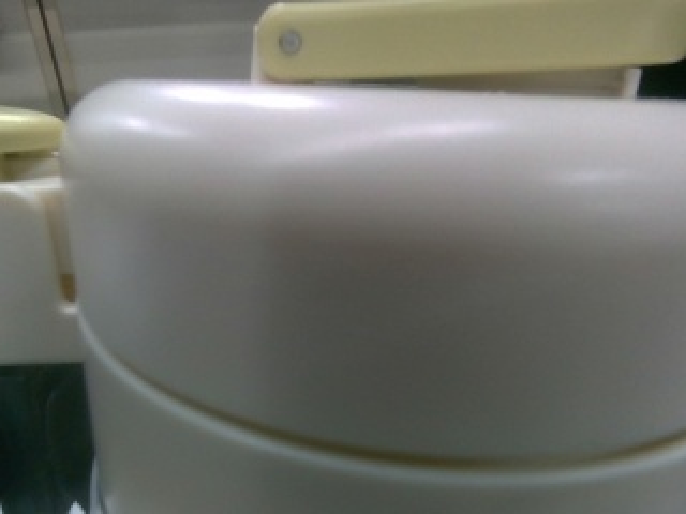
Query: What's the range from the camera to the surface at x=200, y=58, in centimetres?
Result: 129.7 cm.
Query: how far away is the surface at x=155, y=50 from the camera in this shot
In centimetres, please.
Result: 122.6 cm.
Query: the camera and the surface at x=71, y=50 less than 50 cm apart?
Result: No.
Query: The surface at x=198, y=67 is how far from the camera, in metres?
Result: 1.309 m.
